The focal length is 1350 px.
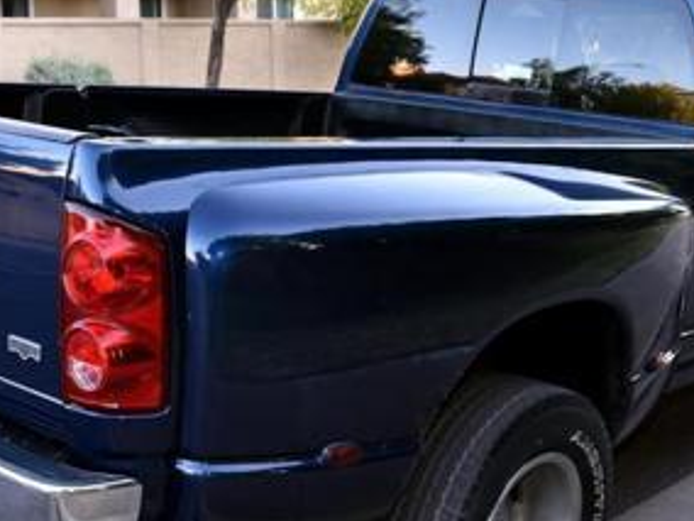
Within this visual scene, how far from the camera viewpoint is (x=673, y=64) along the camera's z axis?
5044mm

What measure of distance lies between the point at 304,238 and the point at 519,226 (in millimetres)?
765

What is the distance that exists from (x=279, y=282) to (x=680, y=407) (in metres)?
4.28

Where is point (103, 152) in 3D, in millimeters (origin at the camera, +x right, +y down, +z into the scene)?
(-502, -221, 2787)

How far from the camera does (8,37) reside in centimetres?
2603

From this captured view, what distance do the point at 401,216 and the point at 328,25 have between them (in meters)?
29.4

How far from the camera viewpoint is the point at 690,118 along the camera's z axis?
497cm

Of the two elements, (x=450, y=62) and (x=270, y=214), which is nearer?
(x=270, y=214)

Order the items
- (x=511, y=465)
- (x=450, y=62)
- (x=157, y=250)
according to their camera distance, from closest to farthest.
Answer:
(x=157, y=250) < (x=511, y=465) < (x=450, y=62)

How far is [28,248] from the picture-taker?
2.92 metres

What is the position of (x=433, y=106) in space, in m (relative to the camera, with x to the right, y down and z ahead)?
(0.36, -0.63, 5.59)

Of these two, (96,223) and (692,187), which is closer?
(96,223)

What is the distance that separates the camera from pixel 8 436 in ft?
10.1

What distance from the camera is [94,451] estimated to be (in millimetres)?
2892

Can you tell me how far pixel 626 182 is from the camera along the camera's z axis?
13.4 feet

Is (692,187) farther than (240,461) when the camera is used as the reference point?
Yes

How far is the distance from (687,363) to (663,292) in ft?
2.55

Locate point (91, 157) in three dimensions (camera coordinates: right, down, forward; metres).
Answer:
(-0.53, -0.21, 2.80)

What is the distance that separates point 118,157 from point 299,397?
25.9 inches

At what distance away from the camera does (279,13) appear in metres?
39.2

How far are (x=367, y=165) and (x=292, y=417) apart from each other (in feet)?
2.23

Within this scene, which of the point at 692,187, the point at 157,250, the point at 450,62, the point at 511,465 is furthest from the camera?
the point at 450,62

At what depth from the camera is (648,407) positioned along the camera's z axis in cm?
445
